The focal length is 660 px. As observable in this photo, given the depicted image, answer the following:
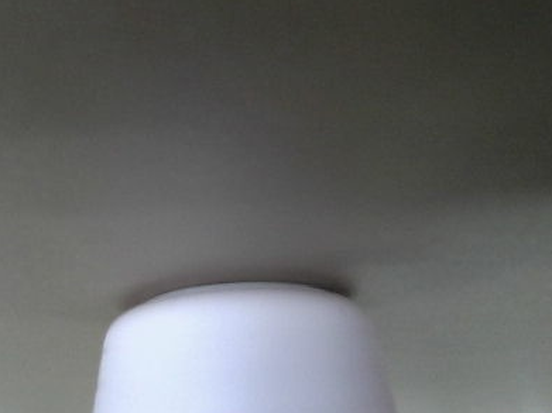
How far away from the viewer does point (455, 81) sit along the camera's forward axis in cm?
6.2

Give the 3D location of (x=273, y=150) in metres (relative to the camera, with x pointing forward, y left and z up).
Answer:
(0.072, 0.000, 0.006)

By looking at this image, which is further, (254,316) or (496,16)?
(254,316)

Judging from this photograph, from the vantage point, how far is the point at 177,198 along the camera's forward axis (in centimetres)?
8.2

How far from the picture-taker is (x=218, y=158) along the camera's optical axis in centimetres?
7.2

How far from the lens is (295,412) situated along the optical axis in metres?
0.099

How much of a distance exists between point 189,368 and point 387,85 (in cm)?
6.0

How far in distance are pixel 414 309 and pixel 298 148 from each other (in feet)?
0.307

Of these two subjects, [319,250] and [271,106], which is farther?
[319,250]

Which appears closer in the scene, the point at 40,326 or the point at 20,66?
the point at 20,66

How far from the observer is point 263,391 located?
0.328 feet

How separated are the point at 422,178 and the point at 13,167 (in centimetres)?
4.9

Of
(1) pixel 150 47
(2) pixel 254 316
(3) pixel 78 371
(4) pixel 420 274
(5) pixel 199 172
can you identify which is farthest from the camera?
(3) pixel 78 371

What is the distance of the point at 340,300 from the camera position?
116 millimetres

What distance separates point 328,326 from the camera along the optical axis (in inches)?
4.25

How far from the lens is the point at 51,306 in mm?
129

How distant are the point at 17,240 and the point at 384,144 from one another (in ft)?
0.176

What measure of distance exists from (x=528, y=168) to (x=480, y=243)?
30mm

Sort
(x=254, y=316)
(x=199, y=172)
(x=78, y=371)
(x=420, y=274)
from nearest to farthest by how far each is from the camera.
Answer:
(x=199, y=172), (x=254, y=316), (x=420, y=274), (x=78, y=371)

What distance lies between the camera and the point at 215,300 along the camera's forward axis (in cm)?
10.8

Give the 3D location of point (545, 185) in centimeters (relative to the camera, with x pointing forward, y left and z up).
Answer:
(8.8, -3.5, 0.3)

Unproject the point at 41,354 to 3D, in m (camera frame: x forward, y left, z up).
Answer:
(0.179, 0.065, -0.041)

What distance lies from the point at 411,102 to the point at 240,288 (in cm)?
5.5
